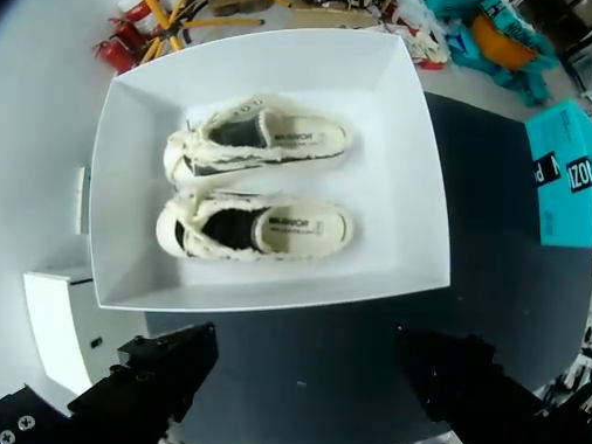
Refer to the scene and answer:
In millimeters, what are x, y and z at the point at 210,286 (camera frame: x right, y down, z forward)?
(-120, 88, 321)

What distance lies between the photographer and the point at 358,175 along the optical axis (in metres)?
0.34

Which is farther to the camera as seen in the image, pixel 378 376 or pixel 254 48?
pixel 378 376

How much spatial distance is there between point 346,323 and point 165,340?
0.989 ft

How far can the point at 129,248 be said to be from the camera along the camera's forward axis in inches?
11.02

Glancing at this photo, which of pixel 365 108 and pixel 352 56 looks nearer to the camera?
pixel 352 56

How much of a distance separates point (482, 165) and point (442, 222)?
0.861 ft

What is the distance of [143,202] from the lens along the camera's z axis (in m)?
0.32

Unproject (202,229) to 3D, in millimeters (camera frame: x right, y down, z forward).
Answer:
(-111, 8, 280)

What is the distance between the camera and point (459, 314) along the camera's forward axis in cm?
32.6

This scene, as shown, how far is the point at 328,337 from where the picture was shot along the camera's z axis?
33.1 centimetres

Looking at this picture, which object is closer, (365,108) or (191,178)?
(191,178)

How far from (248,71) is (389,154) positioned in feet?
0.76

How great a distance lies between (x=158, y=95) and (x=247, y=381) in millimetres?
470

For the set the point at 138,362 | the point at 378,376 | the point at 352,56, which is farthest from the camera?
the point at 378,376

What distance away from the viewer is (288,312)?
335mm

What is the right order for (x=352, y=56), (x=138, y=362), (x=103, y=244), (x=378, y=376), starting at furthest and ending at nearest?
(x=378, y=376) > (x=352, y=56) > (x=103, y=244) > (x=138, y=362)

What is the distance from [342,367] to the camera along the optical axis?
12.85 inches

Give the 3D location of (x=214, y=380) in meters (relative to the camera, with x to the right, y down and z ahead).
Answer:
(-0.138, 0.256, 0.330)

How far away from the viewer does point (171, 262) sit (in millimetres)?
339

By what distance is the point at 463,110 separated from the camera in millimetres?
353

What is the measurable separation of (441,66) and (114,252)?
5.629 feet

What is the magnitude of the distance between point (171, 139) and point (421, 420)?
2.065 ft
